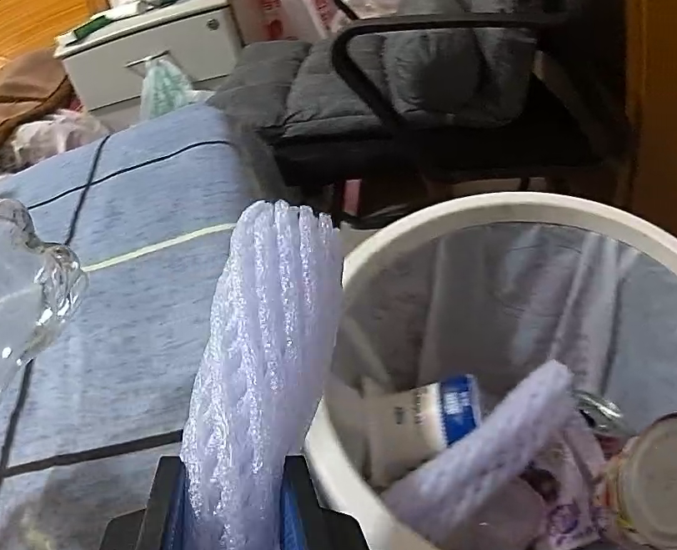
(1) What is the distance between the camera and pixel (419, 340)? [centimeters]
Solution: 33.1cm.
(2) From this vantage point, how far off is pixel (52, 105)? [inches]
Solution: 39.1in.
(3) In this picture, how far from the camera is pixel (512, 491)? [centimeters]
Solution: 24.1cm.
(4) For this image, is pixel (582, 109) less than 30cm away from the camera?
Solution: Nope.
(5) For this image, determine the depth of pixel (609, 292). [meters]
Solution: 0.298m.
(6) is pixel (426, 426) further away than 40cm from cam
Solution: Nope.
